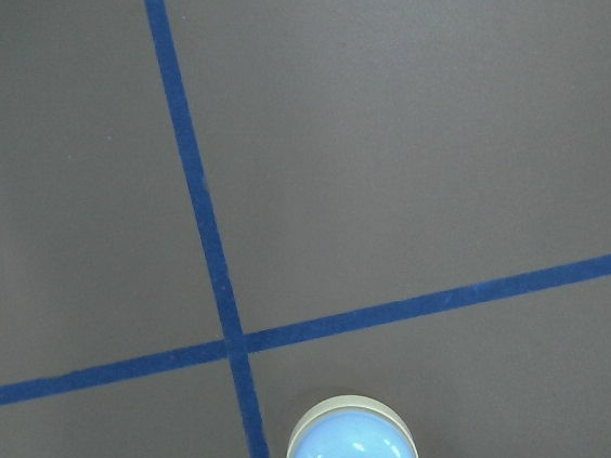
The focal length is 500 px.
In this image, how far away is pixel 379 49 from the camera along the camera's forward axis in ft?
0.843

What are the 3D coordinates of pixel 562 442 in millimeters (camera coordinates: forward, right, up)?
(250, 130, -108)

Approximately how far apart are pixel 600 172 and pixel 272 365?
19.2 centimetres

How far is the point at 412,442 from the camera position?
241 mm

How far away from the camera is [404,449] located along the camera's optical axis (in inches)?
9.08

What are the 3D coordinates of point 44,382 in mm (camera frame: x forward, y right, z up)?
(262, -138, -81)

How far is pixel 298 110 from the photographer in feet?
0.847

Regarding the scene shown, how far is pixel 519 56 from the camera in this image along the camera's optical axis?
25.4cm

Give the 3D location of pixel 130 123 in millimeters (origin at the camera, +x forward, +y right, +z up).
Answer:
(262, -92, 55)

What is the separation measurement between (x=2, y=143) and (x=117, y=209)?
72mm

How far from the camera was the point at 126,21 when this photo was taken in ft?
0.864

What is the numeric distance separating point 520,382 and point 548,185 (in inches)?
3.96

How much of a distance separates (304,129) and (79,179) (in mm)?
121

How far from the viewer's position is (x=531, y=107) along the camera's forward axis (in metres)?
0.253

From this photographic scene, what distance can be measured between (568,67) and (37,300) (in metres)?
0.299

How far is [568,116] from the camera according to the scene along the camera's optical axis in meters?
0.252

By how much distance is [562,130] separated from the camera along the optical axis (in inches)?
9.93

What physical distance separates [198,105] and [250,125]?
29 mm
